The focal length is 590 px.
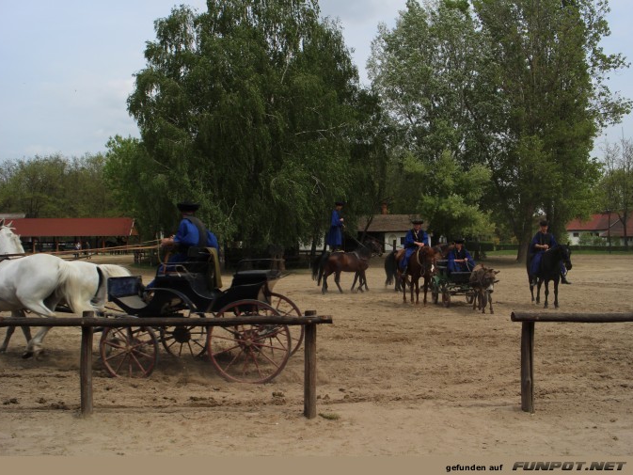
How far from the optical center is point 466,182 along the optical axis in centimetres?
3371

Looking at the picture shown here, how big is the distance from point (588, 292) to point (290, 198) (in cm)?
1342

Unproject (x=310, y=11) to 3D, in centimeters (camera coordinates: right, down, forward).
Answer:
(-29, -1157, 3016)

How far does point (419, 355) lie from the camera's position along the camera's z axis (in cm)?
851

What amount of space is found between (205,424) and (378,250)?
1490cm

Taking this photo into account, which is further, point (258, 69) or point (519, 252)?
point (519, 252)

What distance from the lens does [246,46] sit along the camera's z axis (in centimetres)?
2662

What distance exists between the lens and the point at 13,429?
5.35 metres

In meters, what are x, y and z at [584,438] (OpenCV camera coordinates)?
(2.32, 1.74, 5.10)

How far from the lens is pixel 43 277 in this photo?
7.89m

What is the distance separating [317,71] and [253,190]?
7.03m

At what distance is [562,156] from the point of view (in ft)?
115

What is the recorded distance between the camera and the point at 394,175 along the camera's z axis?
41576 millimetres

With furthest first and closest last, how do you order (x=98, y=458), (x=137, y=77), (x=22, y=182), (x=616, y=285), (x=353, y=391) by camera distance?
(x=22, y=182) → (x=137, y=77) → (x=616, y=285) → (x=353, y=391) → (x=98, y=458)

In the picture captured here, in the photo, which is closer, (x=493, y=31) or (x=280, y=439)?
(x=280, y=439)

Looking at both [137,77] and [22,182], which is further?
[22,182]

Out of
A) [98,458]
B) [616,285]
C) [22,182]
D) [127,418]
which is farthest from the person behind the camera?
[22,182]

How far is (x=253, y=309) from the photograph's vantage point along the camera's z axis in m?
7.47

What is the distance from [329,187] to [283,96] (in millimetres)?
4816

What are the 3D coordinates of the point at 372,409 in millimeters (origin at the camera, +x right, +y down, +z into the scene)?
(573, 1749, 5982)

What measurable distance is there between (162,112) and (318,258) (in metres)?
12.6

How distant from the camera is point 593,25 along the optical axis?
36667 mm

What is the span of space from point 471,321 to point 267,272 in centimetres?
555
